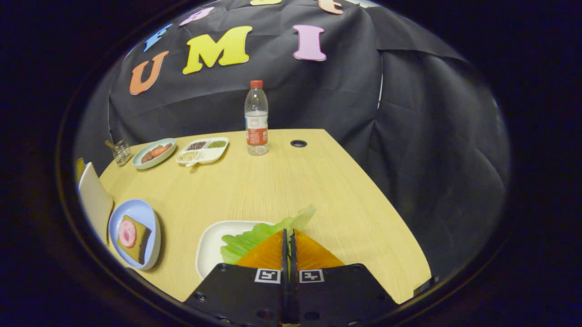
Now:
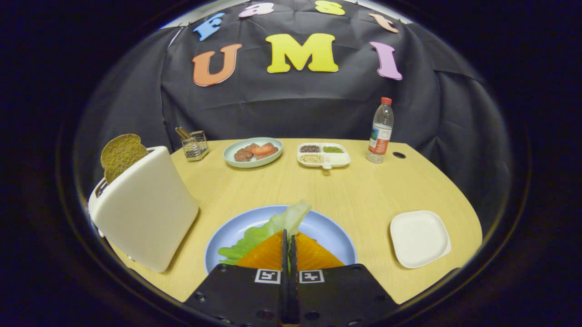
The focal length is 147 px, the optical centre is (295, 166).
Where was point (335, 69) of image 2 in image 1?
[246, 59]
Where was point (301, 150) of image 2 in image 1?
[188, 147]
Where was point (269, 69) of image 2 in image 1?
[184, 70]
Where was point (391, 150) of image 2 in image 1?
[289, 138]
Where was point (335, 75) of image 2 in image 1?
[246, 65]
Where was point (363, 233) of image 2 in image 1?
[185, 233]
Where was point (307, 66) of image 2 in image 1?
[218, 61]
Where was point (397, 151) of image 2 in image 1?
[299, 139]
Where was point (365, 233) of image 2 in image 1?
[186, 233]
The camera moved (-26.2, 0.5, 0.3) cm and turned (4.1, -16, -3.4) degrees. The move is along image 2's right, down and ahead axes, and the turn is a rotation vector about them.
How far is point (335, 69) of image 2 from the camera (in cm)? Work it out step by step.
Match in image 1: (246, 59)
Lens distortion: too large to triangulate
Depth by eye ~ 54.5 cm
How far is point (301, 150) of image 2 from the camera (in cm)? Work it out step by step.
Match in image 1: (188, 147)
Lens distortion: too large to triangulate
Depth by eye ~ 49.2 cm
